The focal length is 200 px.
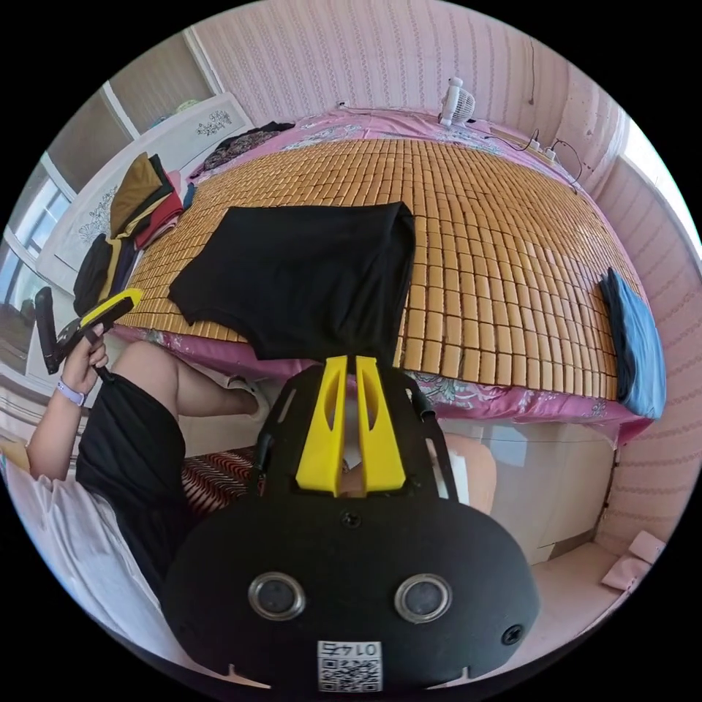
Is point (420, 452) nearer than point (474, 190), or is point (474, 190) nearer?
point (420, 452)

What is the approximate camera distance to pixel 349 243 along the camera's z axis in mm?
301

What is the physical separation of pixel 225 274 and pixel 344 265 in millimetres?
233

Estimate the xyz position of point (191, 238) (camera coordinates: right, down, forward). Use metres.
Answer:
(-0.460, -0.340, 0.421)

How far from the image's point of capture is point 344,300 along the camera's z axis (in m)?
0.267

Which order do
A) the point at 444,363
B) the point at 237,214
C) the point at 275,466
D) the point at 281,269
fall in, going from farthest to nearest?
the point at 237,214 > the point at 281,269 > the point at 444,363 > the point at 275,466

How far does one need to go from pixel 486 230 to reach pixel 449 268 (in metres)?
0.139

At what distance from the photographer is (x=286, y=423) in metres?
0.076

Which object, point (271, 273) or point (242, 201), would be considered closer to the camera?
point (271, 273)

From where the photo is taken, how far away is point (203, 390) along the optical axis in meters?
0.492

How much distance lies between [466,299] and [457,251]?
0.094 m

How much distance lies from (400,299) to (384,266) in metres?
0.063

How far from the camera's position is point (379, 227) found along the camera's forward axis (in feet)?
0.995

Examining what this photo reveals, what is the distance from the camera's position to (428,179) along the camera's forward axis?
0.351 m

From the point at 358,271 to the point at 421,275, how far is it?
9.0 cm

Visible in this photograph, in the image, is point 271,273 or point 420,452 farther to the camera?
point 271,273

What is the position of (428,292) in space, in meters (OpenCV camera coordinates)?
(0.105, -0.088, 0.259)

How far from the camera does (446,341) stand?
0.236m

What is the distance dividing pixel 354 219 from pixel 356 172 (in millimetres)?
234

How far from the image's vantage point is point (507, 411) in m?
0.234

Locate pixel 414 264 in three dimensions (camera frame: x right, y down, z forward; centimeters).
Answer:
(9.3, -13.7, 27.6)

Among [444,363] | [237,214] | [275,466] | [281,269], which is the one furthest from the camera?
[237,214]

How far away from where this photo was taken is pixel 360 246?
0.969 ft
